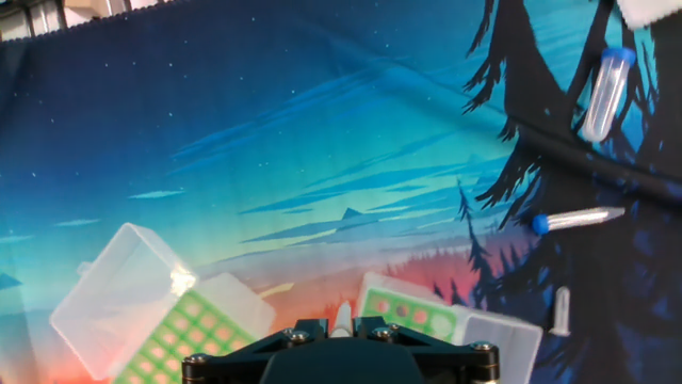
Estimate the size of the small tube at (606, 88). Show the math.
Actual span ≈ 10.7 cm
Edges: (589, 139), (621, 48)
Apparent span = sqrt((621 - 589)^2 + (139 - 48)^2) = 96 px
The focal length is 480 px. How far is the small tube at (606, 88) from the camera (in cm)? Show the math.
Depth = focal length * actual span / apparent span = 480 * 10.7 / 96 = 53.5 cm
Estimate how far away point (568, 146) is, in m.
0.561
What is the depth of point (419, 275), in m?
0.572
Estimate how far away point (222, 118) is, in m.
0.575
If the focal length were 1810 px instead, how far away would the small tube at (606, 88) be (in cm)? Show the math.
Depth = focal length * actual span / apparent span = 1810 * 10.7 / 96 = 201.7 cm
